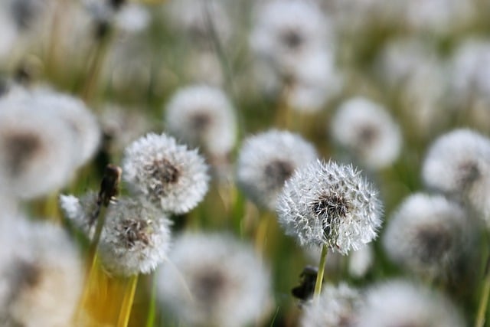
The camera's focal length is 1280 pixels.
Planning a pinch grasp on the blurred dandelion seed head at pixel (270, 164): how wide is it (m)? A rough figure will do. 0.04 metres.
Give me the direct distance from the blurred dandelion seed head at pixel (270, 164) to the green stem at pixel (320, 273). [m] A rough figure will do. 0.15 metres.
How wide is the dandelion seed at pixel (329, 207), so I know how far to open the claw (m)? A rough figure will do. 0.05 metres.
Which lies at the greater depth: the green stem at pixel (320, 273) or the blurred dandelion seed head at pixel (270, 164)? The blurred dandelion seed head.
